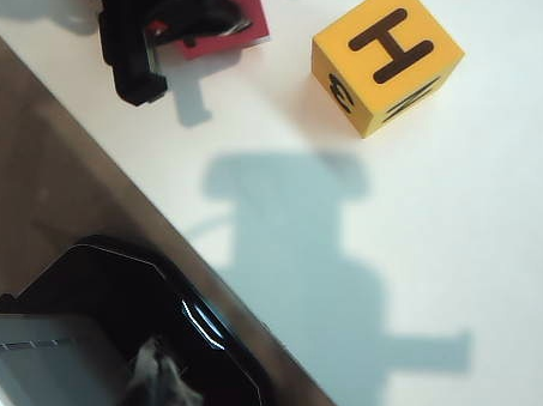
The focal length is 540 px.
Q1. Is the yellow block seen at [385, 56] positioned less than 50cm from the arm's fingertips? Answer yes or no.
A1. Yes.

